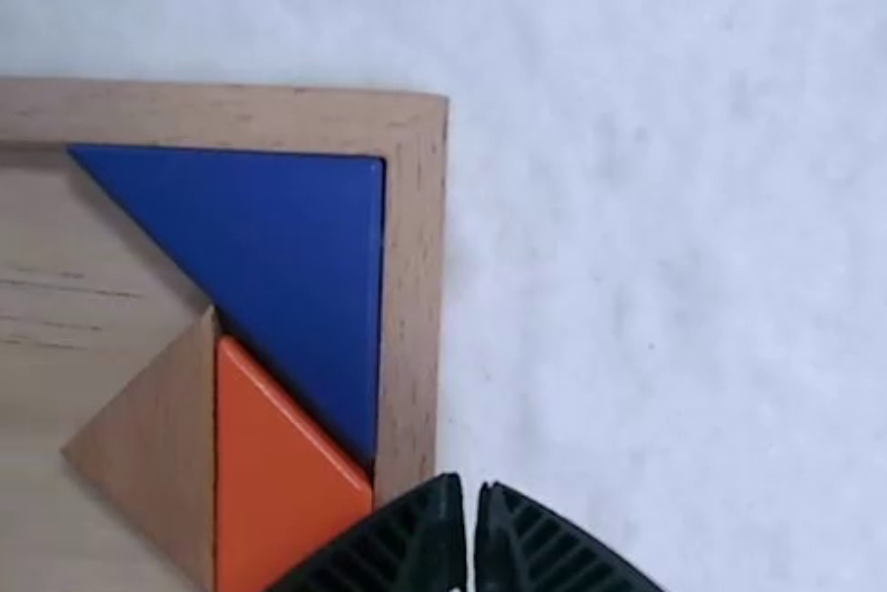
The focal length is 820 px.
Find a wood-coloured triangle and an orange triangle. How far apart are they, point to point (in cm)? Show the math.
Wood-coloured triangle: at (150, 439), depth ≈ 13.2 cm
Orange triangle: at (277, 496), depth ≈ 13.3 cm
Gap across the image ≈ 2.2 cm
Depth gap = 13.3 − 13.2 = 0.1 cm
Total distance = √(gap across the image² + depth gap²) = √(2.2² + 0.1²) = 2.2 cm
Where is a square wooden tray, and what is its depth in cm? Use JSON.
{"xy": [414, 232], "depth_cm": 13.0}
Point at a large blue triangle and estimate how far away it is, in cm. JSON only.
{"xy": [268, 248], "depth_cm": 12.9}
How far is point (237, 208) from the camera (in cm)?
12.9
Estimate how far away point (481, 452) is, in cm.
14.4
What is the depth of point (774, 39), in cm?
13.7
